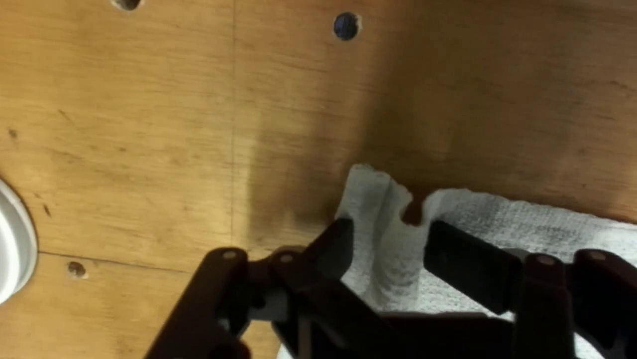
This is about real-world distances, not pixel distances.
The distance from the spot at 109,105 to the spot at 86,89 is 11mm.
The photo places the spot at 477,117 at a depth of 140mm.
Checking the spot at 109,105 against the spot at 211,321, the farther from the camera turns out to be the spot at 109,105.
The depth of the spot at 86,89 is 149mm.
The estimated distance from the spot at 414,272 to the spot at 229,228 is 85mm.
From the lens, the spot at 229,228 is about 168mm away.
